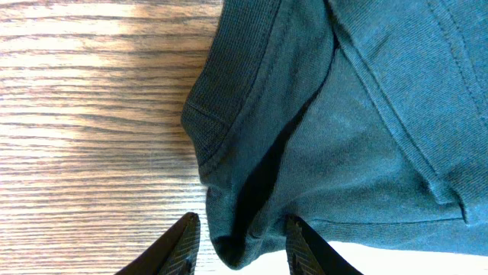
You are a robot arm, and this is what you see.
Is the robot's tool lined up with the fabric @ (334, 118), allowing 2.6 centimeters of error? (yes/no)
No

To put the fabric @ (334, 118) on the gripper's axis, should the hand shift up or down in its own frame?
Up

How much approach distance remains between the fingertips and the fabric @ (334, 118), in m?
Approximately 0.023 meters

